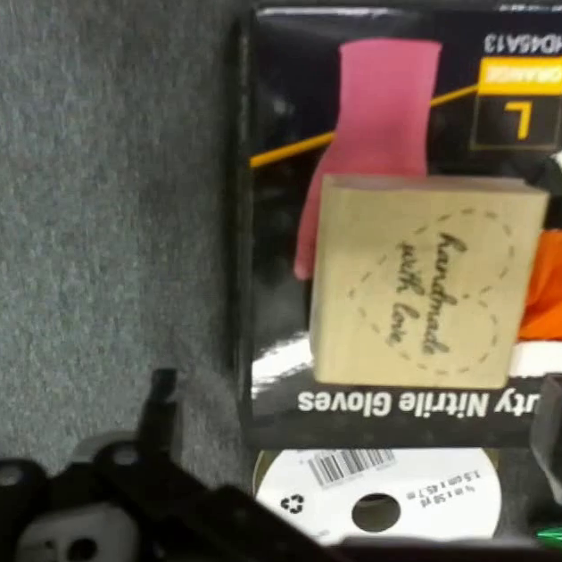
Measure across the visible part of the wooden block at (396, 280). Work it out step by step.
Actual size ≈ 5.3 cm
Endpoints: (314, 277), (528, 285)
Size in pixels = √((528 − 314)² + (285 − 277)²) = 214 px
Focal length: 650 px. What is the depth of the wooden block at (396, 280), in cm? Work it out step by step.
Distance = focal length × actual size / size in pixels = 650 × 5.3 / 214 = 16.1 cm
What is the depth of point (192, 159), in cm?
23.3
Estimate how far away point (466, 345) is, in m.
0.171
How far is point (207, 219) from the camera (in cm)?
24.1
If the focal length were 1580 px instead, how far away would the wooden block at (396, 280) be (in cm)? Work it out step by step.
Distance = focal length × actual size / size in pixels = 1580 × 5.3 / 214 = 39.1 cm
